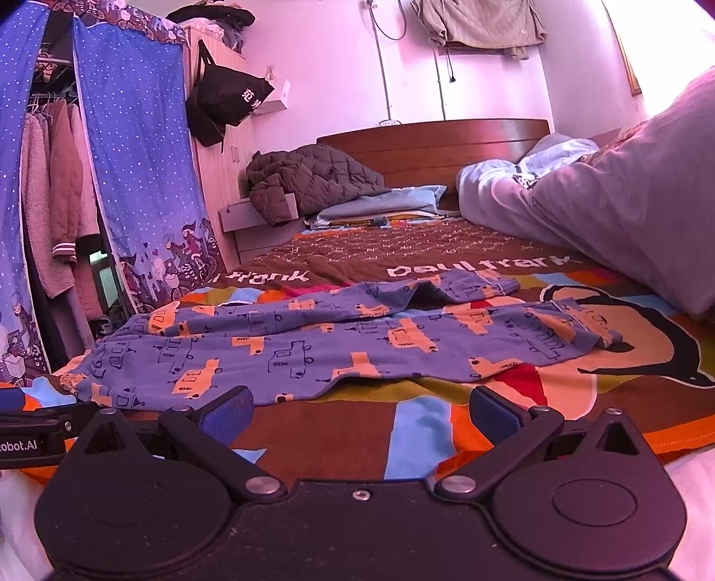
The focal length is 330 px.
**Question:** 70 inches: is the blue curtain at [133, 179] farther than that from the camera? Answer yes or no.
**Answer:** no

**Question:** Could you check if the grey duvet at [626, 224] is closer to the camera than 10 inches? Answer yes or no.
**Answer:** no

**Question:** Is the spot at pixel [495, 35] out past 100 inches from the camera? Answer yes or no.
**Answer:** no

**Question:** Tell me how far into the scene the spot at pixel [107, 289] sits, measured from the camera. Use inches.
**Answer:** The depth is 47.9 inches.

